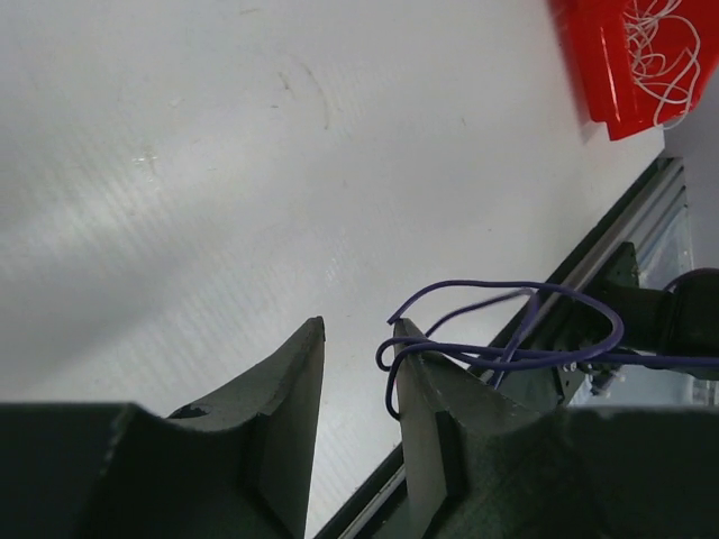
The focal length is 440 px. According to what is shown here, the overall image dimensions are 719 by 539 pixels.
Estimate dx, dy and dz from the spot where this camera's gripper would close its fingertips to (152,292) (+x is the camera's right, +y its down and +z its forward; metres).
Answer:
(-0.090, -0.010, 0.041)

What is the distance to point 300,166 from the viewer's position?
230 millimetres

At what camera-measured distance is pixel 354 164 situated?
9.94 inches

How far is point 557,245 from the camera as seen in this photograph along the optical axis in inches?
16.17

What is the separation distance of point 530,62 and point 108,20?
0.307m

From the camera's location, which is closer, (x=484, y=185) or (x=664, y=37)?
(x=484, y=185)

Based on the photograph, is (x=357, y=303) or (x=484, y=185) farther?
(x=484, y=185)

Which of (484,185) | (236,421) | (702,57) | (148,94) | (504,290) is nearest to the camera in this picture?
(236,421)

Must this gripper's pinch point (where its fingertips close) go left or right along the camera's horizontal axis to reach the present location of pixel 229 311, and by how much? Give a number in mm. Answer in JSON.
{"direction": "left", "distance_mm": 63}

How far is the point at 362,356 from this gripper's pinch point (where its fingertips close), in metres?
0.126

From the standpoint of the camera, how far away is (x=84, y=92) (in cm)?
16.8

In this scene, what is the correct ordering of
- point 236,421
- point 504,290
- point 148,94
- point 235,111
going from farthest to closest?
point 504,290
point 235,111
point 148,94
point 236,421

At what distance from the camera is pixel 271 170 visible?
0.220m

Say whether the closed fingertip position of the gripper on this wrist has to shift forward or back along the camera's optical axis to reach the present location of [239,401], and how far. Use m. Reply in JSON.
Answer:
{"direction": "back", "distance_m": 0.071}

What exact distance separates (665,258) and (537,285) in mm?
327

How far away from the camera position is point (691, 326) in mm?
365

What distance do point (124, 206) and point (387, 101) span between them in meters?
0.159

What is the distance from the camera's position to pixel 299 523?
0.100 metres

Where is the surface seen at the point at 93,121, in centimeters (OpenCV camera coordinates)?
(-10.5, -6.0, 17.1)

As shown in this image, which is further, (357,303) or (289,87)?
(357,303)

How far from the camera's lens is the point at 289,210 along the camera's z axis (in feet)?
0.751

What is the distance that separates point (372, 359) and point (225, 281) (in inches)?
4.29

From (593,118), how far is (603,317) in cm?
19.5

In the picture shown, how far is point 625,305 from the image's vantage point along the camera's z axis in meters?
0.424

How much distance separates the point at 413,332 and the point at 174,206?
127 millimetres

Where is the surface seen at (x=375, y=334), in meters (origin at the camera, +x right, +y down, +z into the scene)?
(0.008, 0.036, 0.276)

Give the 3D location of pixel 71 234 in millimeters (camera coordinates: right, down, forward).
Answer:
(-113, -16, 170)
